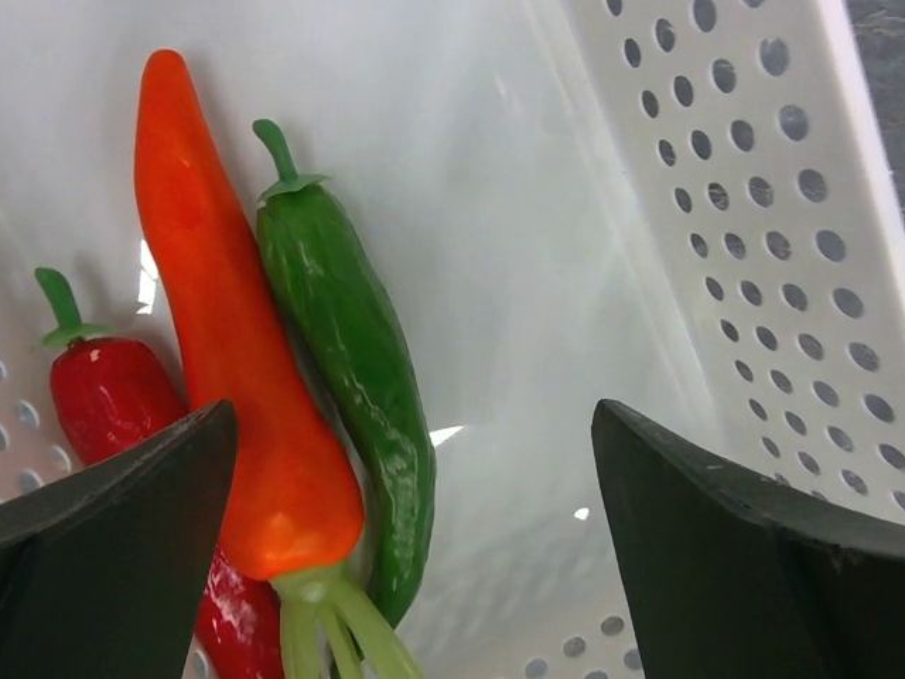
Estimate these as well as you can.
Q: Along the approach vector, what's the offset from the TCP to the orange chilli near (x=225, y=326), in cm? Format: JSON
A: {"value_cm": 2.3}
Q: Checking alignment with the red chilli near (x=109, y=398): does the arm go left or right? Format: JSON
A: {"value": "left"}
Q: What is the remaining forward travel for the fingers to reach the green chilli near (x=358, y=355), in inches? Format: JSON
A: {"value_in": 0.8}
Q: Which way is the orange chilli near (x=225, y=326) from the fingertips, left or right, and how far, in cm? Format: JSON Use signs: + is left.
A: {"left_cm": 4.9}
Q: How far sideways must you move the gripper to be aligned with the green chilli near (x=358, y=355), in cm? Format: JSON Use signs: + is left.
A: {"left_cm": 1.5}
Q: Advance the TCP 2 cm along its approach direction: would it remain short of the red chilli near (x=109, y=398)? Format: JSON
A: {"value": false}
